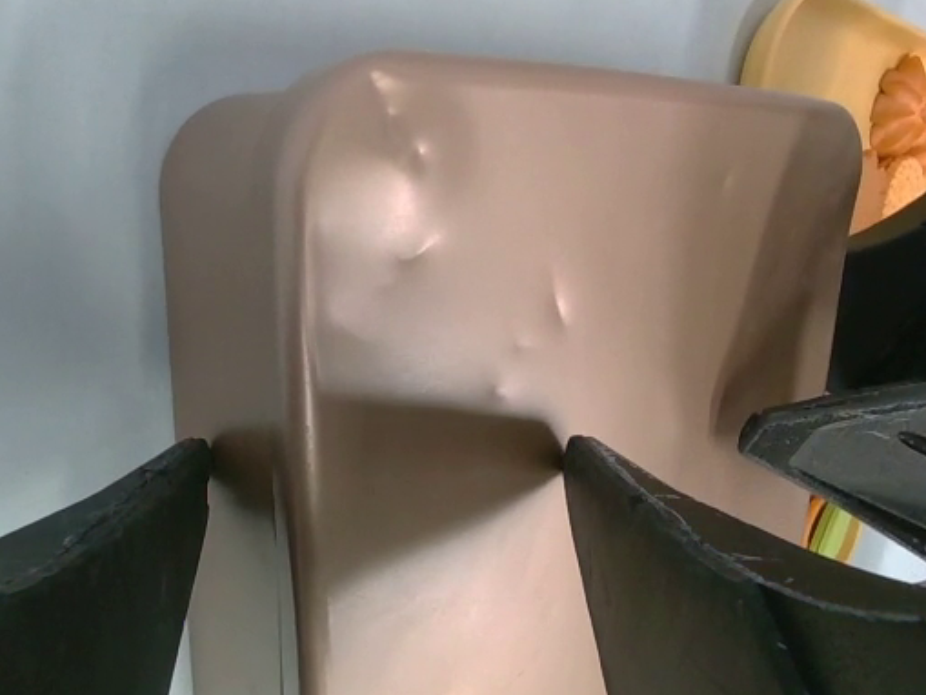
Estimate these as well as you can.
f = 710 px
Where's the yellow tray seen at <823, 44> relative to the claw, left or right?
right
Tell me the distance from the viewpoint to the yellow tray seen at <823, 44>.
28.4 centimetres
